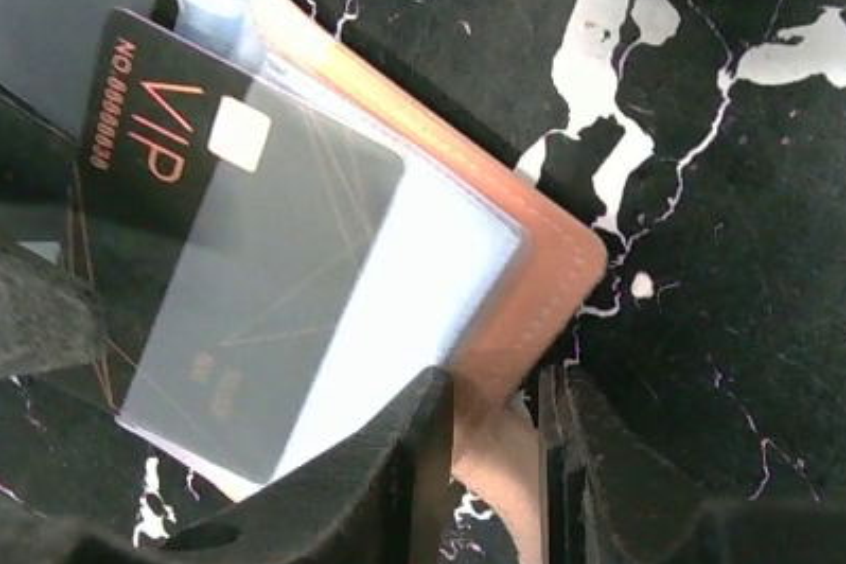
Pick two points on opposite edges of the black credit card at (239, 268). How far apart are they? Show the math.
Real span ≈ 5.4 cm
Edge pixels: (73, 197), (342, 313)
Span in pixels = √((342 - 73)² + (313 - 197)²) = 293 px
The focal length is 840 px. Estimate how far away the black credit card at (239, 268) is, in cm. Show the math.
Depth = focal length × real span / span in pixels = 840 × 5.4 / 293 = 15.5 cm
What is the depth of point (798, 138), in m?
0.123
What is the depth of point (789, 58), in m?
0.120
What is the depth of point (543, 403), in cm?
14.8
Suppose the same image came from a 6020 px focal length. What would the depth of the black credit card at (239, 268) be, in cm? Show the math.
Depth = focal length × real span / span in pixels = 6020 × 5.4 / 293 = 110.9 cm
